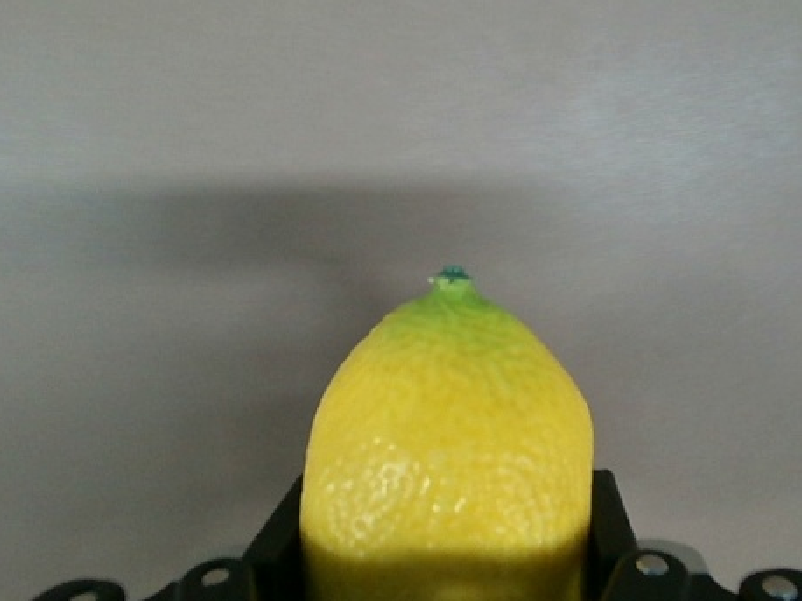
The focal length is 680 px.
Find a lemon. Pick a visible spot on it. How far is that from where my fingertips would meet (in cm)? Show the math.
Where the fingertips would meet: at (455, 498), depth ≈ 16.4 cm
Lemon: at (450, 451), depth ≈ 11.5 cm
Forward = object depth - fingertip depth = 11.5 - 16.4 = -4.9 cm
Right of the fingertips ≈ 0.2 cm
Down from the fingertips ≈ -2.6 cm
Distance = √(forward² + right² + down²) = √((-4.9)² + 0.2² + (-2.6)²) = 5.6 cm
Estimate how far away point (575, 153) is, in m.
0.231
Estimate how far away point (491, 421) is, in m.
0.119
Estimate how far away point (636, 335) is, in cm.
23.8
